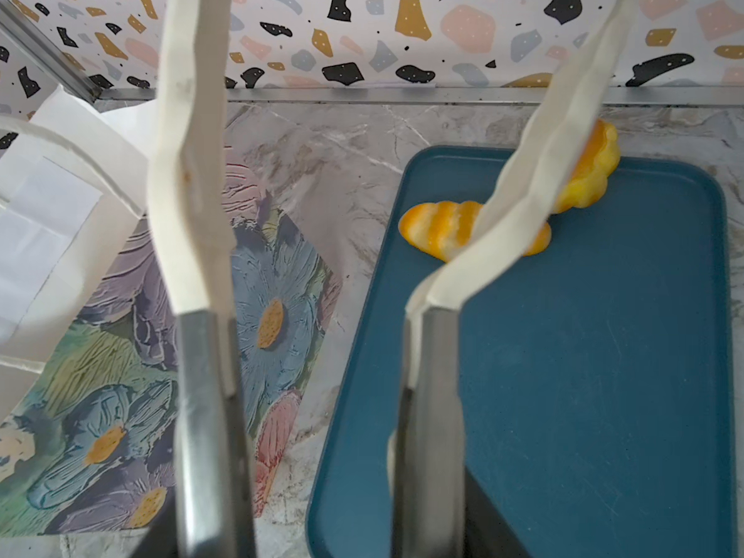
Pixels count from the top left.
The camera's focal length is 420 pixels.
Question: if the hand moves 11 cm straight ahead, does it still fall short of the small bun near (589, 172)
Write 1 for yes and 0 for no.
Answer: 1

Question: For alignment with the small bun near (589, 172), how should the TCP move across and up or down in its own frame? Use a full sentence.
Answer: The alignment correction needed for the small bun near (589, 172) in the tool frame is 21.3 cm right and 2.8 cm down.

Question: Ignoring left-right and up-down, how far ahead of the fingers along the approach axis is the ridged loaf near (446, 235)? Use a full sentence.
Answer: The forward offset of the ridged loaf near (446, 235) from the gripper's fingertips along the gripper's pointing direction is 27.4 cm.

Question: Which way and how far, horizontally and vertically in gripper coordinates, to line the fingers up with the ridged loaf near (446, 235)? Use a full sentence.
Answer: Aligning the claw with the ridged loaf near (446, 235) in the tool frame takes 11.0 cm right and 9.0 cm down.

